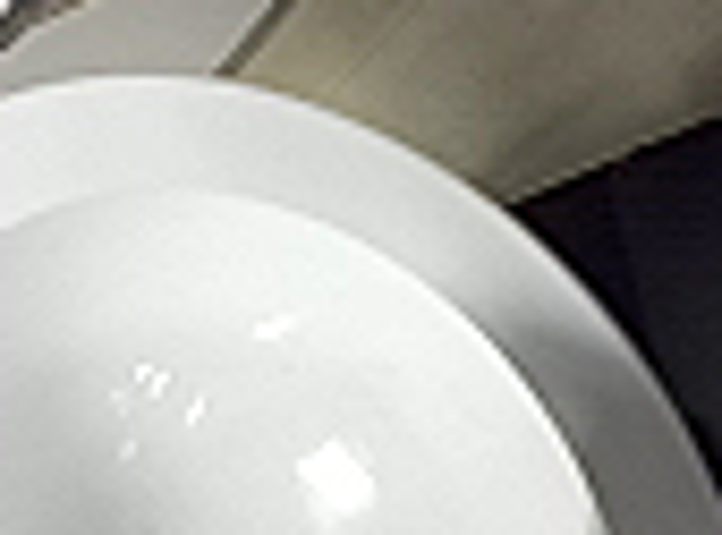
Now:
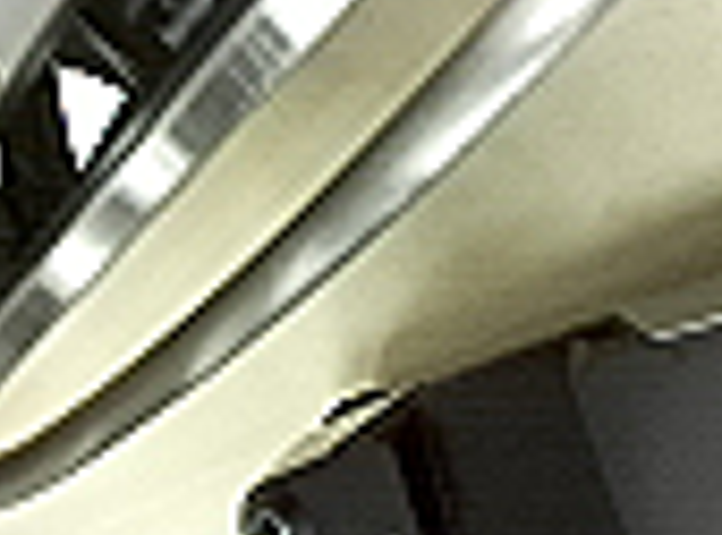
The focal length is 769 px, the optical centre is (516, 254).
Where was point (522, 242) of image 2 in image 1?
[592, 113]
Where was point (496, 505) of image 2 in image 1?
hidden
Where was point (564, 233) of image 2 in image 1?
[637, 102]
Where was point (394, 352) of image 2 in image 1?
hidden
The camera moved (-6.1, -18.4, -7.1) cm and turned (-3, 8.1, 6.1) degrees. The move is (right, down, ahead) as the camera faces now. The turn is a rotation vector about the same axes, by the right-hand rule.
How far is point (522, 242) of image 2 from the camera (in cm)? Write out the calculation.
In image 1: (592, 113)
Lens distortion: small
With the camera's turn undone = (592, 113) rotated by (3, -8.1, -6.1) degrees = (466, 70)
Disparity in y = 70 - 242 = -172 px
Pixels from centre = 70 - 254 = -184 px
Depth = (focal length * move down - pixels from centre * move ahead) / disparity = (769 * (-18.4) - (-184) * (-7.1)) / (-172) = (-14149.6 - 1306.4) / (-172) = -15456 / (-172) = 89.9 cm
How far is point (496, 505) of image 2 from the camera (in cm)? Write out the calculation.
In image 1: hidden, so can't triangulate
Estimated depth ≈ 67.8 cm
